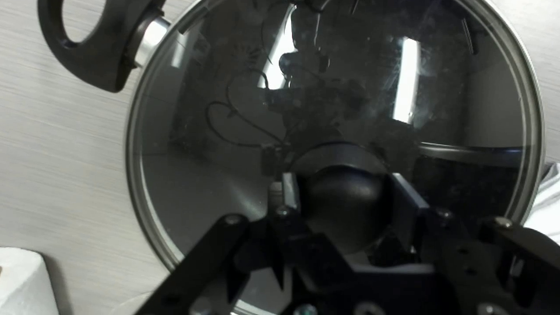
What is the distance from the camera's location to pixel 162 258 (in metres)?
0.214

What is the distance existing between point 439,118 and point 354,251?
0.324 feet

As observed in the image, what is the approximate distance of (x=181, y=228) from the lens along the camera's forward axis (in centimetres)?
21.1

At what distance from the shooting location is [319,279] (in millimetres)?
85

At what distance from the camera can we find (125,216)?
346 mm

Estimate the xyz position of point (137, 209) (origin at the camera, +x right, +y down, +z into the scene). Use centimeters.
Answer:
(-9.0, 3.3, 20.4)

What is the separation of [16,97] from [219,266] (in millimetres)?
328

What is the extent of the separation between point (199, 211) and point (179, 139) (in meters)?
0.048

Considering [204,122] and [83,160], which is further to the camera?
[83,160]

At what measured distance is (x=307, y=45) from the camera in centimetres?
18.3

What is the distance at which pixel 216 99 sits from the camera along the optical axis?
0.190m

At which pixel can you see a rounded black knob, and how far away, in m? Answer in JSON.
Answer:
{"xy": [346, 214], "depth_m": 0.151}

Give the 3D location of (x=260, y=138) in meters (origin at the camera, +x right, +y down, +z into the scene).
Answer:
(-0.012, -0.011, 0.195)

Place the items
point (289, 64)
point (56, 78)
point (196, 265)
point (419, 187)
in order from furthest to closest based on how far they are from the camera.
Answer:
point (56, 78) → point (419, 187) → point (289, 64) → point (196, 265)

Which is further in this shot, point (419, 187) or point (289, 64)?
point (419, 187)

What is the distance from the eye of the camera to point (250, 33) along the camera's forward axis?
7.15 inches

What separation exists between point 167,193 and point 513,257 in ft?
0.583

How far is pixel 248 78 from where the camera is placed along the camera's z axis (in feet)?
0.614
